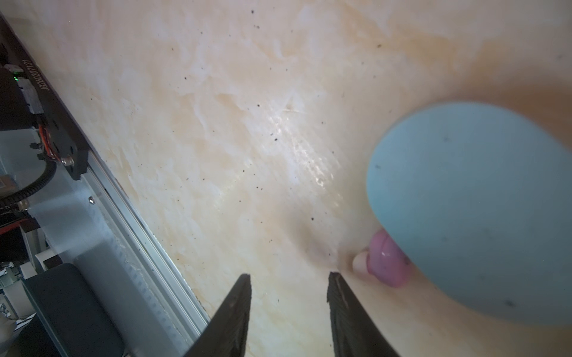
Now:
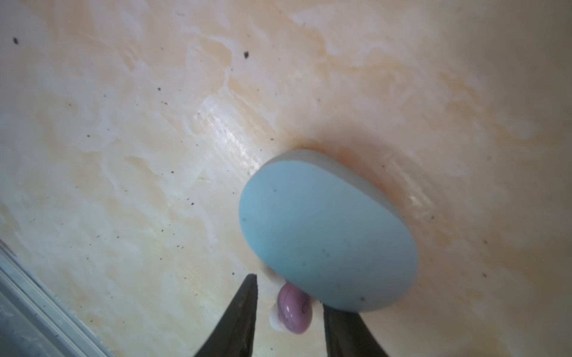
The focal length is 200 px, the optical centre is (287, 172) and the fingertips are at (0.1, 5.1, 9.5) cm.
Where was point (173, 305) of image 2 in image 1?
[247, 250]
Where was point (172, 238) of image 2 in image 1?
[252, 179]
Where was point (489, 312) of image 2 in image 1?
out of view
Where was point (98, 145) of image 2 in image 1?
[192, 87]
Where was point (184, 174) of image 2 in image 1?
[269, 106]
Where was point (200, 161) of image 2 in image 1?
[289, 89]
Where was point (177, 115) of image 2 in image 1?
[268, 39]
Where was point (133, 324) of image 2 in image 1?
[211, 266]
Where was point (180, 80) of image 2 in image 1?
out of view
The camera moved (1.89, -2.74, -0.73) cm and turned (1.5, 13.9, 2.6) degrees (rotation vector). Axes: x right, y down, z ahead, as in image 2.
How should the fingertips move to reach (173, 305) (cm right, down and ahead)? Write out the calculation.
In image 1: (247, 250)
Lens distortion: small
Without the rotation = (247, 250) rotated by (-1.5, -13.9, -2.6) degrees = (196, 266)
Shift in y = 266 - 305 = -39 px
Pixels from centre = 266 - 172 = 94 px
Depth = (focal length * move down - pixels from centre * move ahead) / shift = (200 * (-2.74) - 94 * (-0.73)) / (-39) = (-548 - (-68.62)) / (-39) = -479.38 / (-39) = 12.3 cm
Right of the camera: about -7.1 cm
Down from the camera: about 7.7 cm
From the fingertips = (right, down, depth) - fingertips = (-7.1, 7.7, 12.3) - (0.1, 5.1, 9.5) = (-7.2, 2.6, 2.8) cm
Is that point where the fingertips would close? no
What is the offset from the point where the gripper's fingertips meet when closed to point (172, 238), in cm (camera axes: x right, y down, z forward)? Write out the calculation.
In image 1: (252, 179)
Lens distortion: small
Without the rotation = (252, 179) rotated by (-1.5, -13.9, -2.6) degrees = (199, 188)
Shift in y = 188 - 238 = -50 px
Pixels from centre = 188 - 172 = 16 px
Depth = (focal length * move down - pixels from centre * move ahead) / shift = (200 * (-2.74) - 16 * (-0.73)) / (-50) = (-548 - (-11.68)) / (-50) = -536.32 / (-50) = 10.7 cm
Right of the camera: about -6.2 cm
Down from the camera: about 3.3 cm
From the fingertips = (right, down, depth) - fingertips = (-6.2, 3.3, 10.7) - (0.1, 5.1, 9.5) = (-6.3, -1.8, 1.2) cm
Is that point where the fingertips would close? no
